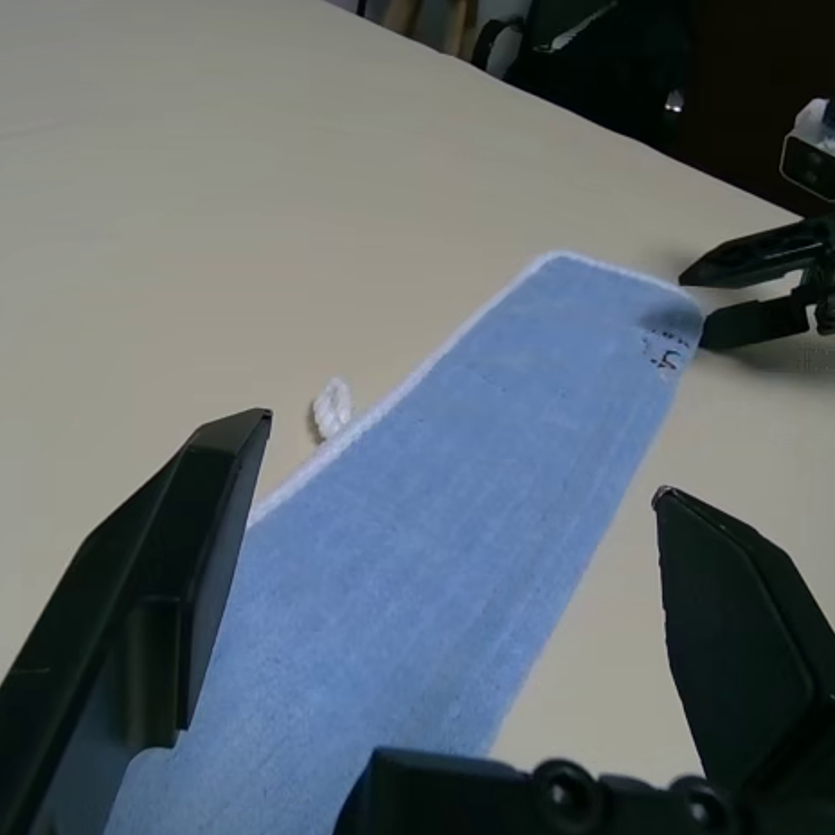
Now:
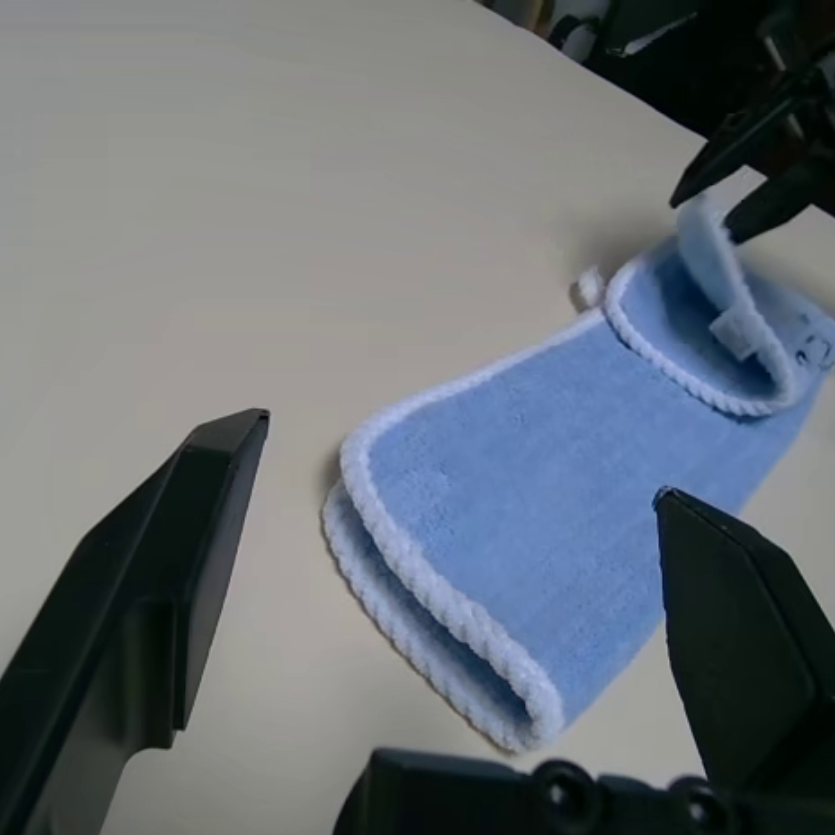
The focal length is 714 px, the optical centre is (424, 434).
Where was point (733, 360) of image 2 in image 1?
moved
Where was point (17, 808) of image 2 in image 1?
on the gripper
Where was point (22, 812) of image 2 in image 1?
on the gripper
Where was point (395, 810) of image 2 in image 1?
on the gripper
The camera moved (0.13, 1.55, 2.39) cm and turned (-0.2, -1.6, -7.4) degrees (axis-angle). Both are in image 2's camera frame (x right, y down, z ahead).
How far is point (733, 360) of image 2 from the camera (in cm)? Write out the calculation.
Same point in image 1: it moved, so can't triangulate
Estimated depth ≈ 37.0 cm
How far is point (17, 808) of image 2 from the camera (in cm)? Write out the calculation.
Same point in image 1: it moves with the camera, so can't triangulate
Estimated depth ≈ 5.9 cm
